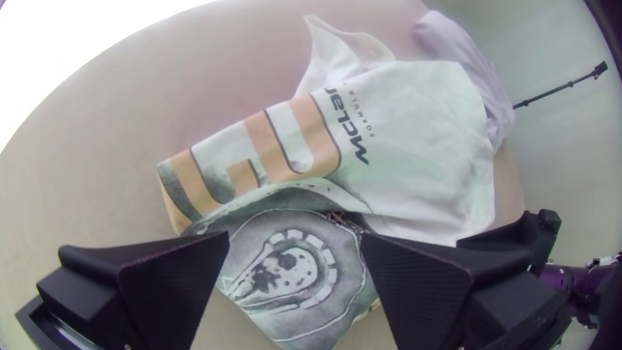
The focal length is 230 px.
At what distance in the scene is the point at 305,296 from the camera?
13.9cm

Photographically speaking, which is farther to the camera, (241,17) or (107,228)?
(241,17)

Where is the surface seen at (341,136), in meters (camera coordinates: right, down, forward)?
(0.021, -0.026, 0.152)

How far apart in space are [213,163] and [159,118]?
3.46 inches

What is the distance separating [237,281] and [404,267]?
114 mm

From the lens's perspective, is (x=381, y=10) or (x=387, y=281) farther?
(x=381, y=10)

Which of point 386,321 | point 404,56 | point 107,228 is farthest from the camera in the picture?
point 404,56

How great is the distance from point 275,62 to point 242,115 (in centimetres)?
7.2

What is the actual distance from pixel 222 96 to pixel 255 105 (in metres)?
0.033

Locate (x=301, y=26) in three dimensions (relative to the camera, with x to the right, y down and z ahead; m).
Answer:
(-0.008, -0.183, 0.237)

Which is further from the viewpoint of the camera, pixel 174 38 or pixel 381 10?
pixel 381 10

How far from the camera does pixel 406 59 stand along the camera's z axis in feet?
0.979

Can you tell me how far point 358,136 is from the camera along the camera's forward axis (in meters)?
0.154

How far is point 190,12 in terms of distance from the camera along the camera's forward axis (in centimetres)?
19.0

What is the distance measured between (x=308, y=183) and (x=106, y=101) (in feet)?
0.692

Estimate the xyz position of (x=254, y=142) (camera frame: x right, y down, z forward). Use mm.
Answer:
(-36, -21, 143)

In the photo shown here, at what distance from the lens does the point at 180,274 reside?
0.203ft

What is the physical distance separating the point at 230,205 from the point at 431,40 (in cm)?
39.8

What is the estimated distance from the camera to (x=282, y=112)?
0.146 meters

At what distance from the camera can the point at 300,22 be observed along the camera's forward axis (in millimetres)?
239

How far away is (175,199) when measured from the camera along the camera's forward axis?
12.9 centimetres

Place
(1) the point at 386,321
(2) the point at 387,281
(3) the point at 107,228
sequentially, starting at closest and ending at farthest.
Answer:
(2) the point at 387,281 < (3) the point at 107,228 < (1) the point at 386,321

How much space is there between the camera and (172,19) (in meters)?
0.181
